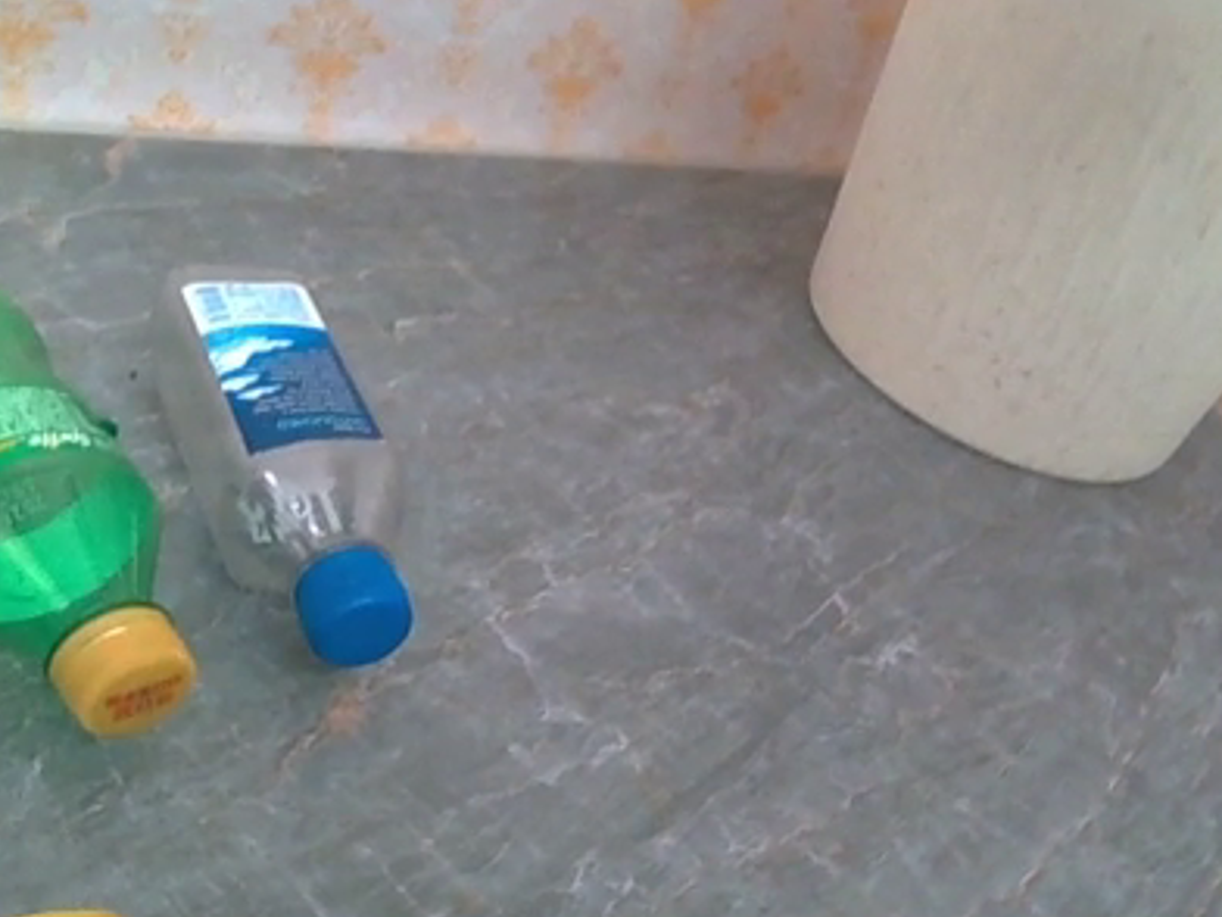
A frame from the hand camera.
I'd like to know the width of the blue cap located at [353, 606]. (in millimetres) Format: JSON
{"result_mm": 29}
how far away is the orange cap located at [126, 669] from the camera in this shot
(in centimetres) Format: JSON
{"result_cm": 29.7}
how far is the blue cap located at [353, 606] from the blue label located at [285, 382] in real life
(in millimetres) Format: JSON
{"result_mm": 82}
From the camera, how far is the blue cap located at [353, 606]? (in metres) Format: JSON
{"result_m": 0.338}
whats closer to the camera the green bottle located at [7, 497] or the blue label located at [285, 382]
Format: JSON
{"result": "green bottle"}
